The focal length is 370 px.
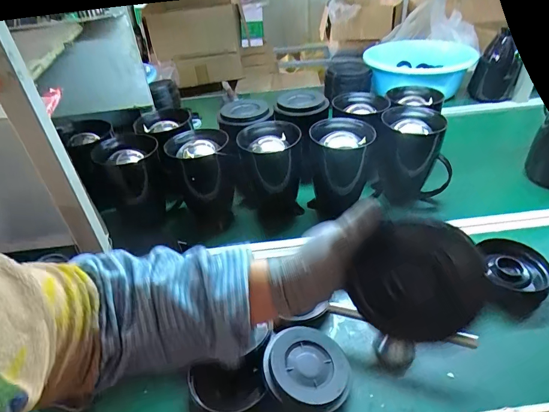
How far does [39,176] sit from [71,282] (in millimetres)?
323

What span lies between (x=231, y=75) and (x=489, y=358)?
1.88 meters

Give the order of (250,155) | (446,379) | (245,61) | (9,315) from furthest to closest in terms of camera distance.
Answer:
(245,61) → (250,155) → (446,379) → (9,315)

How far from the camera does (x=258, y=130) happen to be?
0.78 m

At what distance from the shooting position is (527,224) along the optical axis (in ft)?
2.49

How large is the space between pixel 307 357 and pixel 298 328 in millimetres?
48

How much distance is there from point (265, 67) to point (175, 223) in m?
1.53

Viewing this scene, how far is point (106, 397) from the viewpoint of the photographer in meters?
0.49

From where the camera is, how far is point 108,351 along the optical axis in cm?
31.7

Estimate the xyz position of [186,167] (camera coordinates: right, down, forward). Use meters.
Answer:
(-0.174, -0.076, 0.726)

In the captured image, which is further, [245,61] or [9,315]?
[245,61]

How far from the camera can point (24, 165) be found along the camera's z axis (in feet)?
1.79

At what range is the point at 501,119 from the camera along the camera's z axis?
1.17 m

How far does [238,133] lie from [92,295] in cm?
50.7

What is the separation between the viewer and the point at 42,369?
0.814 feet

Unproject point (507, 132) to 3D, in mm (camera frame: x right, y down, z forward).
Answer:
(752, -237, 1182)

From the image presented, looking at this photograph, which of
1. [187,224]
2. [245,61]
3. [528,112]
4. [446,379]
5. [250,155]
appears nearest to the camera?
[446,379]

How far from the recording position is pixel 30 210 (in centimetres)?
61.5

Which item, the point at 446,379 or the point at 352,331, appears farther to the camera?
the point at 352,331

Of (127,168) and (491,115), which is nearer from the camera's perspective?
(127,168)

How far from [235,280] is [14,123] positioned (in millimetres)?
406

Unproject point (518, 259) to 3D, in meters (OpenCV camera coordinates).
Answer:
(0.419, 0.092, 0.629)

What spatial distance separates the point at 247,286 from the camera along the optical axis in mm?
323
